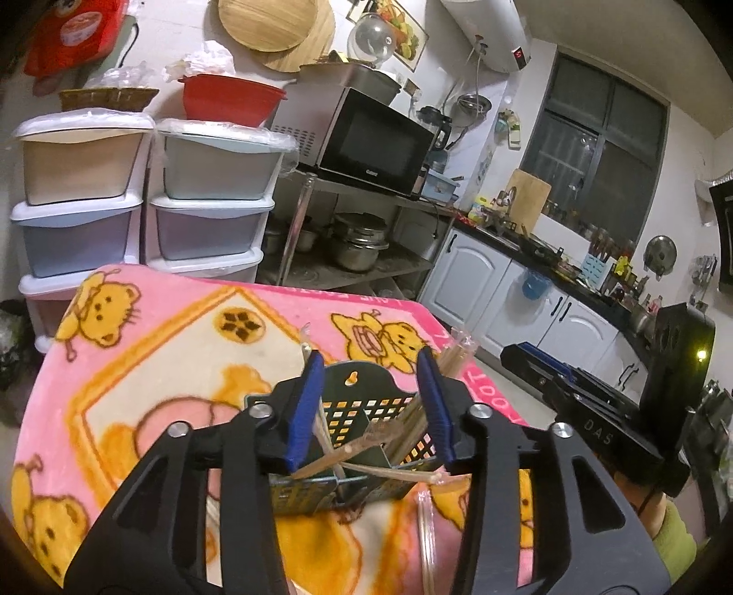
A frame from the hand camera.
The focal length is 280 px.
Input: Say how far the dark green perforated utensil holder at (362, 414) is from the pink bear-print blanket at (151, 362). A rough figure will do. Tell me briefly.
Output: Estimated: 29 centimetres.
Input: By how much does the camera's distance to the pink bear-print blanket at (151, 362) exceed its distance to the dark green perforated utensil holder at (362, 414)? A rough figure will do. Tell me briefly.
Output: By about 5 centimetres.
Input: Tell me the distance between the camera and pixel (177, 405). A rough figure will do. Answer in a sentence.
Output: The camera is 26 centimetres from pixel (177, 405).
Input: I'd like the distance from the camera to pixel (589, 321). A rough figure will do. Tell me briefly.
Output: Roughly 123 centimetres from the viewpoint.
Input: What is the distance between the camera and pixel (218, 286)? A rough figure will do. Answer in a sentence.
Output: The camera is 50 centimetres from pixel (218, 286).
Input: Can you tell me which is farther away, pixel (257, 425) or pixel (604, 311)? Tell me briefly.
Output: Pixel (604, 311), I'd say.
